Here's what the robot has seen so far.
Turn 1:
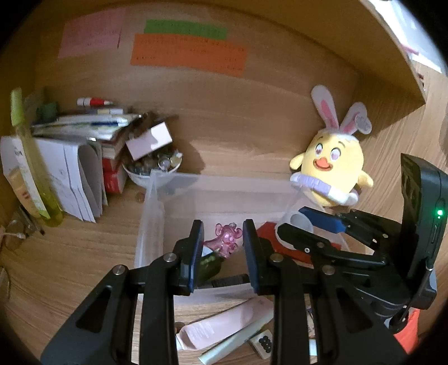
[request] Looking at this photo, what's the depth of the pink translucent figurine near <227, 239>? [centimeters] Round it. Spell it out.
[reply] thirteen centimetres
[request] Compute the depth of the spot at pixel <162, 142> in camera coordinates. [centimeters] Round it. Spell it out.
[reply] twenty-five centimetres
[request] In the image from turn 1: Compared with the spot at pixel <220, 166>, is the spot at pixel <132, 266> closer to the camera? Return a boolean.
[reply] true
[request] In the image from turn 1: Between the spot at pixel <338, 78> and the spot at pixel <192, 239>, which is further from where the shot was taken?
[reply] the spot at pixel <338, 78>
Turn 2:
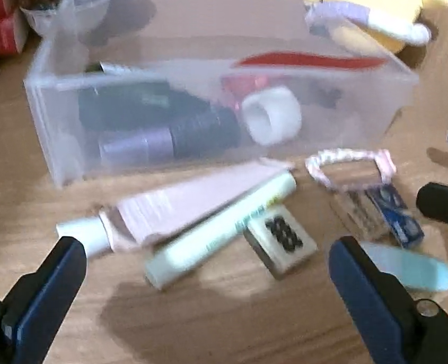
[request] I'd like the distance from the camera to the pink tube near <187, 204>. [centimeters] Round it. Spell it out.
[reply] eighteen centimetres
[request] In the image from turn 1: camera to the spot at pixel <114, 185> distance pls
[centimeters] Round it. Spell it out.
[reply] twenty-four centimetres
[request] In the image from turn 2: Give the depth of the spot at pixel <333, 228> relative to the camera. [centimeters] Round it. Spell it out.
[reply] twenty centimetres
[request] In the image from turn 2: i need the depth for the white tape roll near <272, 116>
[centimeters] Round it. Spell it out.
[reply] twenty centimetres
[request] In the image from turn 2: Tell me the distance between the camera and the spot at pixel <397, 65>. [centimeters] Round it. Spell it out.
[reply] twenty-two centimetres
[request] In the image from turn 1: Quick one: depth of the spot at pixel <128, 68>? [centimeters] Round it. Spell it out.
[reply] twenty-two centimetres
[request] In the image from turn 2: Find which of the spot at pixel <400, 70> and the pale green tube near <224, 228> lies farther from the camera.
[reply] the spot at pixel <400, 70>
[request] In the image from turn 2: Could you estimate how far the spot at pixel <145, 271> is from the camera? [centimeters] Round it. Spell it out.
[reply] fifteen centimetres
